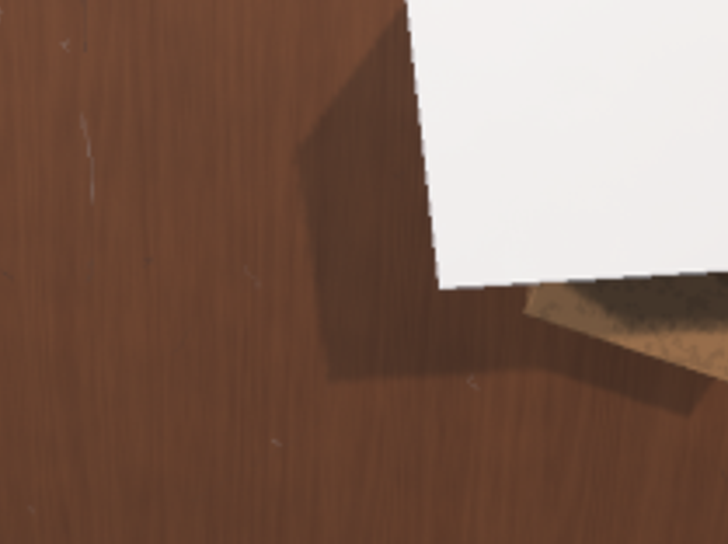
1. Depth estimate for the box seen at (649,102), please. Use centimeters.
Roughly 25.2 centimeters
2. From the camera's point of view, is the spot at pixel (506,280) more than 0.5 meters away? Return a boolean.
False
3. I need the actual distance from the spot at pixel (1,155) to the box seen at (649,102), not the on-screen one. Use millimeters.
Roughly 222 millimeters
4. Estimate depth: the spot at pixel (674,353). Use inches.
Roughly 13.1 inches
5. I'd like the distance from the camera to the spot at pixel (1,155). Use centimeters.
Roughly 38.6 centimeters
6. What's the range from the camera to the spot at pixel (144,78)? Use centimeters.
Roughly 36.7 centimeters
